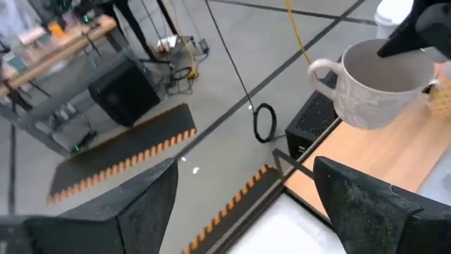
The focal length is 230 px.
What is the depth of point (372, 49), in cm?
32.3
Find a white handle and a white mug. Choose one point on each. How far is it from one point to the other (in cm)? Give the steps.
White handle: at (321, 63), depth ≈ 30.8 cm
White mug: at (381, 83), depth ≈ 33.6 cm
Difference in the image plane ≈ 10.3 cm
Depth difference = 33.6 - 30.8 = 2.8 cm
Total distance = sqrt(difference in the image plane^2 + depth difference^2) = sqrt(10.3^2 + 2.8^2) = 10.7 cm
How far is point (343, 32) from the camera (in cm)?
226.7
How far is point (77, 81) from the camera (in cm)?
213.4
